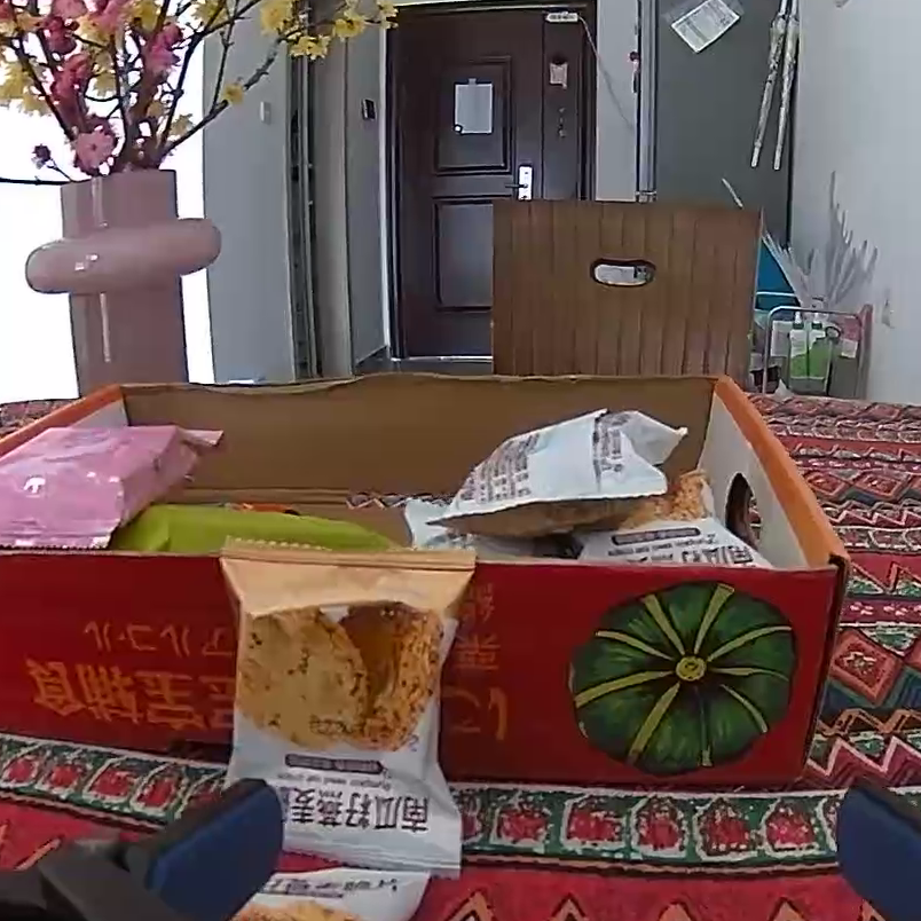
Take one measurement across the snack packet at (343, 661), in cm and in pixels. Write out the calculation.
Actual span ≈ 7.7 cm
Edges: (333, 860), (349, 553)
Apparent span = √((349 − 333)² + (860 − 553)²) = 307 px
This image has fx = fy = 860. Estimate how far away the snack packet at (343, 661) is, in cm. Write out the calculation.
Distance = focal length × actual span / apparent span = 860 × 7.7 / 307 = 21.6 cm
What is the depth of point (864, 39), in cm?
178.2
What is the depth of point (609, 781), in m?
0.23
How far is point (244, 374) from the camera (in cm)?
298.3
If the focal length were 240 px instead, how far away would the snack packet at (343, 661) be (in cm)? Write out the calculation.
Distance = focal length × actual span / apparent span = 240 × 7.7 / 307 = 6.0 cm
